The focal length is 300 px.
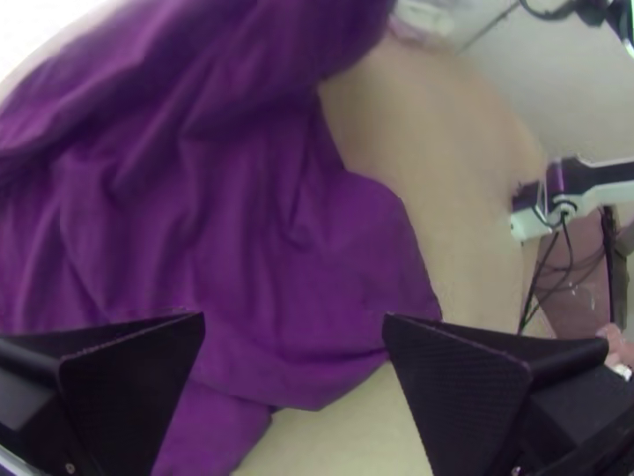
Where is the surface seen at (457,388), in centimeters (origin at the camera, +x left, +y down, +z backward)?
(-3.6, 3.7, -6.4)

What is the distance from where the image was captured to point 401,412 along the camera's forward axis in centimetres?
27.8

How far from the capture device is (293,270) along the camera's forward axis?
0.245 meters

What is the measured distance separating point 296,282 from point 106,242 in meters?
0.152

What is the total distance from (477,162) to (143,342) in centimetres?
46.1

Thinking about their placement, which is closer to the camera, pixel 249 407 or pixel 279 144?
pixel 249 407

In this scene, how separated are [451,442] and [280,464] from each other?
0.762ft

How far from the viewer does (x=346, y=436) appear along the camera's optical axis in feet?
0.824

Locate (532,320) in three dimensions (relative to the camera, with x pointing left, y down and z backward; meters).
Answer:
(-0.363, 0.133, -0.400)

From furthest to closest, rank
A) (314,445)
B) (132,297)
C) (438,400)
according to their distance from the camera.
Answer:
(314,445), (132,297), (438,400)

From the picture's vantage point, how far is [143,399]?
0.061 metres

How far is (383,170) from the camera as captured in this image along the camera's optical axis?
323mm

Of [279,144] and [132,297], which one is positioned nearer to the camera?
[132,297]

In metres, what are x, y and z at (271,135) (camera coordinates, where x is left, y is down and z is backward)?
(0.040, -0.093, -0.262)

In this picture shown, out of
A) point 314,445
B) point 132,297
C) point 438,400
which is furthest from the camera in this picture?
point 314,445

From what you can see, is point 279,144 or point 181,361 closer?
point 181,361

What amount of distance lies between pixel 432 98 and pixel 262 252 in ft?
1.117

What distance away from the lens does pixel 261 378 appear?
0.696ft

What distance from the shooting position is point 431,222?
0.337 metres

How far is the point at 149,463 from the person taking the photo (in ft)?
0.195

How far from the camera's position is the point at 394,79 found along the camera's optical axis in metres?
0.366

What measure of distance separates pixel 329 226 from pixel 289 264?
0.050 meters

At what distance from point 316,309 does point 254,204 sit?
9.9 cm
